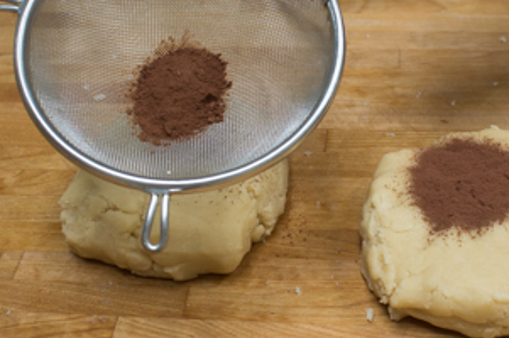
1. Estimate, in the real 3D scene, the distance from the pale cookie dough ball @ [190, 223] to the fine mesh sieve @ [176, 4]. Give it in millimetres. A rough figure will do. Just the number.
158
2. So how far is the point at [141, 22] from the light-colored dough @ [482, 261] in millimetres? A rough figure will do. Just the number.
278
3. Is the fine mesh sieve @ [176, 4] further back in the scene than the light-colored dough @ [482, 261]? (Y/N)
Y.
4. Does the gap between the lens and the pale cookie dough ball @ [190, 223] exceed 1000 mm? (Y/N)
N.
